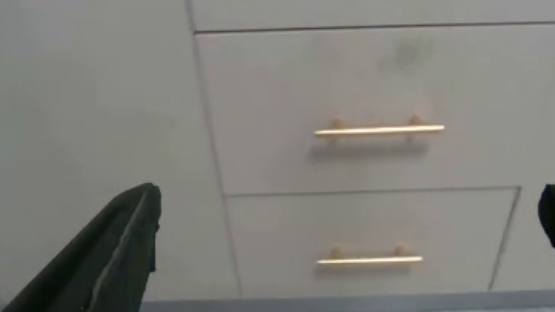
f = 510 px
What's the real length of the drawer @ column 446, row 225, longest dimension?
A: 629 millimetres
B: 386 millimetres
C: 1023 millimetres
B
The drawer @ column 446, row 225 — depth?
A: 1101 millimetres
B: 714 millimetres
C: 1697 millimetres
B
